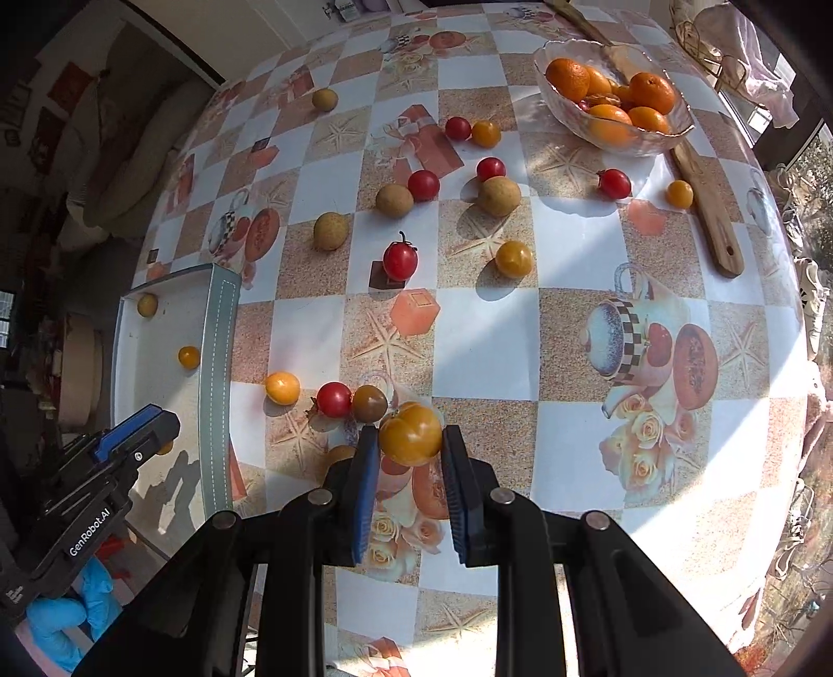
In the camera image, the larger yellow-orange tomato at <411, 433> is absent from which side of the orange tomato at <282, 388>: left or right? left
When passing the orange tomato at <282, 388> over to the larger yellow-orange tomato at <411, 433>, does the object travel rightward in the photo? yes
